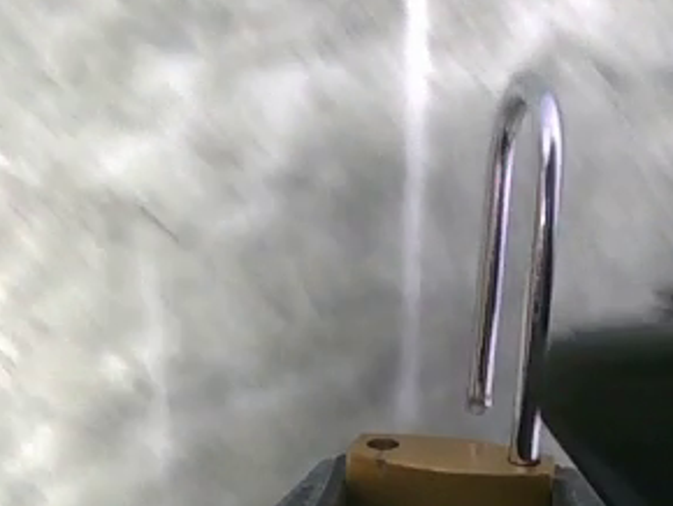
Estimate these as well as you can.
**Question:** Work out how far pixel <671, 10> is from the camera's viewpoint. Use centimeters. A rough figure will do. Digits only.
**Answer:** 17

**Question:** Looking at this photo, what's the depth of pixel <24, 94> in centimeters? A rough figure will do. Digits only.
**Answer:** 15

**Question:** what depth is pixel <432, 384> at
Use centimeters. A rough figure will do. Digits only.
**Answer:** 16

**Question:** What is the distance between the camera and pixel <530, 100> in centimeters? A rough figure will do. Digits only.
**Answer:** 16

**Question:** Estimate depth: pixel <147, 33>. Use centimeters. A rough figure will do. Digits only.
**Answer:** 15

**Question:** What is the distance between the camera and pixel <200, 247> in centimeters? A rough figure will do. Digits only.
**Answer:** 15

